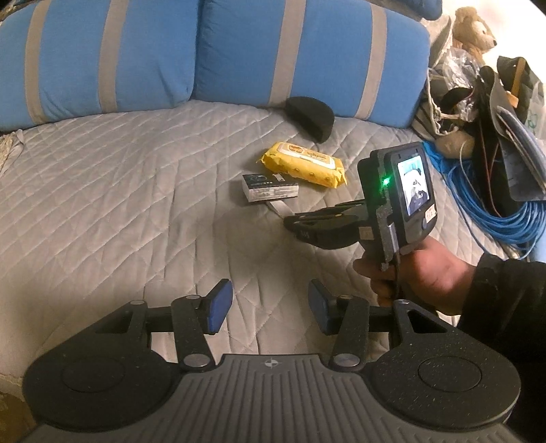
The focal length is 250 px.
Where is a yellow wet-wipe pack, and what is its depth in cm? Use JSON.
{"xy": [313, 166], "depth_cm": 37.7}
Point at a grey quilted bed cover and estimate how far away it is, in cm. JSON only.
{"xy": [118, 208], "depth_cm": 31.5}
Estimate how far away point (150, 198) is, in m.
0.335
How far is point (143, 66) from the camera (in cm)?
39.7
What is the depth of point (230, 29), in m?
0.404
